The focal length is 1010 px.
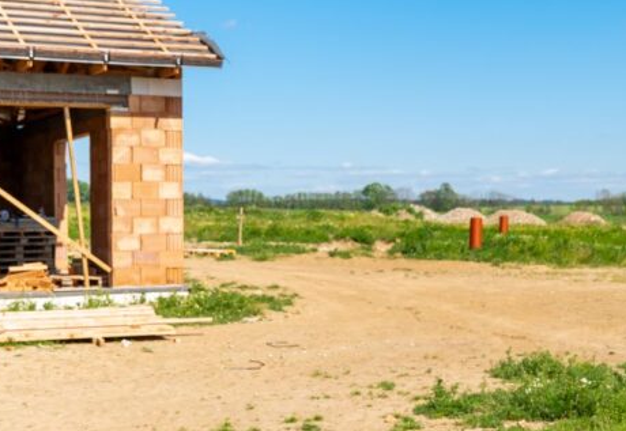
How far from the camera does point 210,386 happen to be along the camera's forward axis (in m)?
12.3

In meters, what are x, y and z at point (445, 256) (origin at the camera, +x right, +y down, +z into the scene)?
(4.00, 1.23, 30.31)

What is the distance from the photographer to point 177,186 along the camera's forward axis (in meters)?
18.8

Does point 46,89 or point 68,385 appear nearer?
point 68,385

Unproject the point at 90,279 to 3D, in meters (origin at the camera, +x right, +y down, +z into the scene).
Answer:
(-3.90, 1.16, 18.71)

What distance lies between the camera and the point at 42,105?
18.2 meters

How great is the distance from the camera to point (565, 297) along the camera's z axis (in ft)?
68.2

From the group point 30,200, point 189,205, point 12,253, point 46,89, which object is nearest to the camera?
point 46,89

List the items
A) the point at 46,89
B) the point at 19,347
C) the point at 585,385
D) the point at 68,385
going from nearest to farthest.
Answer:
the point at 585,385 < the point at 68,385 < the point at 19,347 < the point at 46,89

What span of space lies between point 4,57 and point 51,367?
591 cm

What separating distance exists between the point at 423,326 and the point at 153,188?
18.0ft

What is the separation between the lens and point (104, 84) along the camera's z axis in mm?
18357

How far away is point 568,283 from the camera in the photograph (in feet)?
77.3

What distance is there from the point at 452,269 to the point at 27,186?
11.1 metres

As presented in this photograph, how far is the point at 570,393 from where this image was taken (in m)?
9.94

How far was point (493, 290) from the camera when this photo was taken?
22.1 m

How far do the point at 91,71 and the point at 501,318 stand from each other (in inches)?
322

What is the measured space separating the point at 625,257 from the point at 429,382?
19.4m

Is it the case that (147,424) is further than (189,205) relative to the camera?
No

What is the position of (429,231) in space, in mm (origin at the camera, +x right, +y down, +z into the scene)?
(4157, 585, 36019)

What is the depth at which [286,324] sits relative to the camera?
1735 centimetres

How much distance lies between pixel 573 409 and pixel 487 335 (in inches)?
235

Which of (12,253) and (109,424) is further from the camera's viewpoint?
(12,253)
